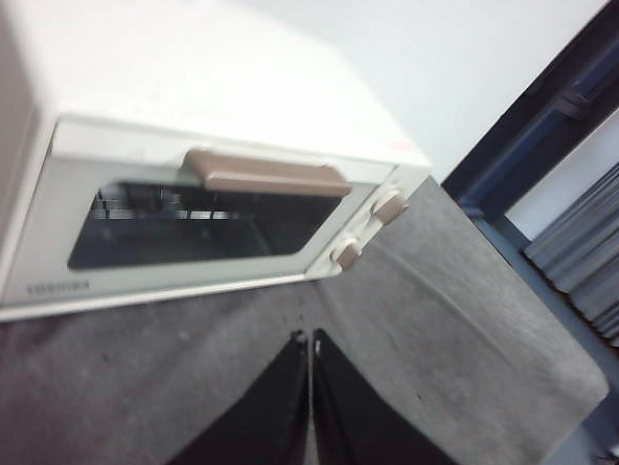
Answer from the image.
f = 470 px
- Give me the range from the camera to pixel (x=255, y=125).
- approx. 32.4 centimetres
- From where this photo was taken, how far away is pixel (x=135, y=139)?
- approx. 26.3 centimetres
- Tell me the distance from the viewpoint to pixel (x=368, y=388).
- approx. 8.8 centimetres
- Compute the depth of pixel (x=13, y=160) in camera coordinates.
- approx. 25.6 centimetres
- Tell me how far into the scene pixel (x=244, y=372) sits, measured from the camera.
- approx. 43.9 centimetres
- Along the viewing direction, how far away is pixel (x=111, y=337)?
- approx. 38.9 centimetres
